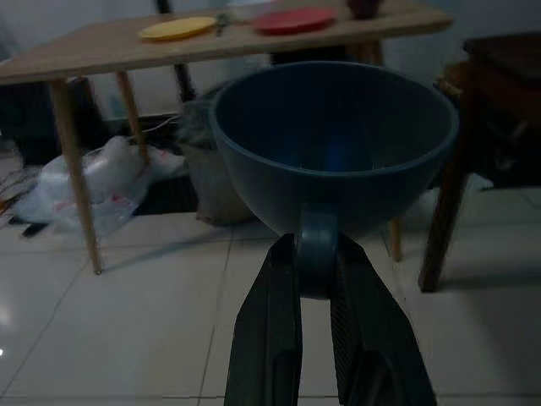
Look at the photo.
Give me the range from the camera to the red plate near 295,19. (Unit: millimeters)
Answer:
799 mm
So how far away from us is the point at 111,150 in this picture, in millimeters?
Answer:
1405 mm
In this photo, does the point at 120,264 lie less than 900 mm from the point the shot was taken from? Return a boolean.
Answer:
false
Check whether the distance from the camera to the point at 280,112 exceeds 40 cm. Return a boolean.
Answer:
false
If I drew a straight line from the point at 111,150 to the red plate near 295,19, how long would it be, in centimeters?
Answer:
96.4 cm
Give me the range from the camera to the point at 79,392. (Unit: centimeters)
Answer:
86.2 cm
